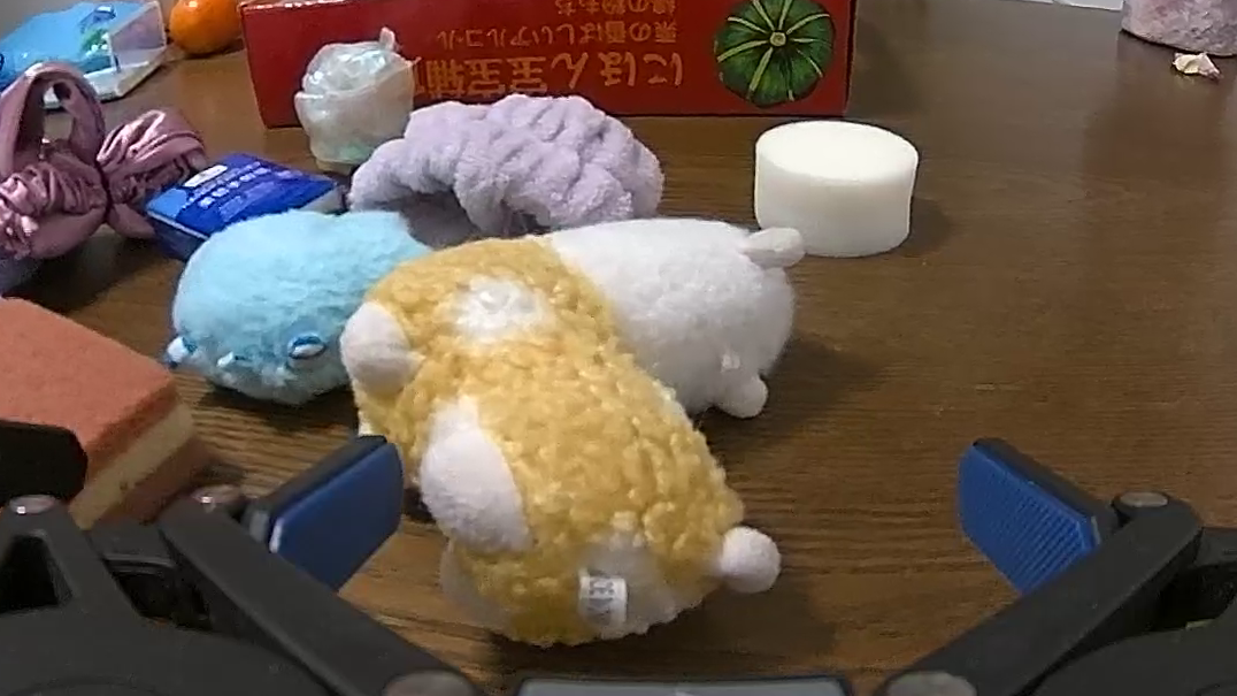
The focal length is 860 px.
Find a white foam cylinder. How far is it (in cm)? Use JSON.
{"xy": [838, 183], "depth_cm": 29.0}
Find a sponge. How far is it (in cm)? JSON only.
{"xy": [14, 359], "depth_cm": 18.4}
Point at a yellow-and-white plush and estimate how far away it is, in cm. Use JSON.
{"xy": [589, 515], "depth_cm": 13.4}
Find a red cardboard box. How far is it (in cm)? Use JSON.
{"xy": [646, 16], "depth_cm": 40.4}
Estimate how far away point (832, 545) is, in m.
0.184
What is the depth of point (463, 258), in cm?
18.3
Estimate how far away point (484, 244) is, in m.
0.192
